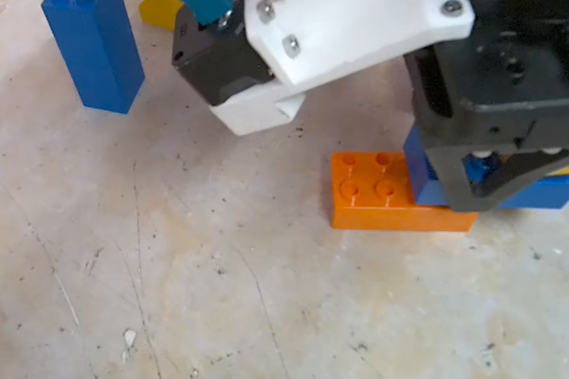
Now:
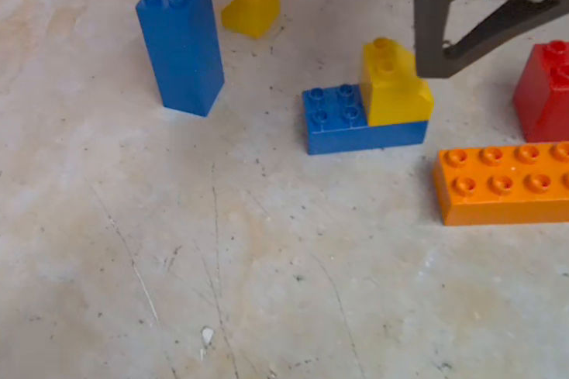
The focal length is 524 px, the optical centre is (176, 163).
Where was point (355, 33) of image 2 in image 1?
hidden
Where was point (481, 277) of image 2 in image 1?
[394, 256]
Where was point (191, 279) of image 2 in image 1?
[112, 281]
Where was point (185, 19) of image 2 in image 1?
[96, 17]
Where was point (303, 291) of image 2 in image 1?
[224, 284]
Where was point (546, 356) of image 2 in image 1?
[455, 328]
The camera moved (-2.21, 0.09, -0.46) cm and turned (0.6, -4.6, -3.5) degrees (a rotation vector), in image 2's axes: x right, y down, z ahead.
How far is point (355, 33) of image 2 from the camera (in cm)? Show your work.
In image 1: hidden, so can't triangulate
Depth ≈ 35.1 cm
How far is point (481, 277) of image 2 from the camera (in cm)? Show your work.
In image 1: (394, 256)
Lens distortion: small, but non-square pixels can throw off triangulation
Depth ≈ 24.5 cm
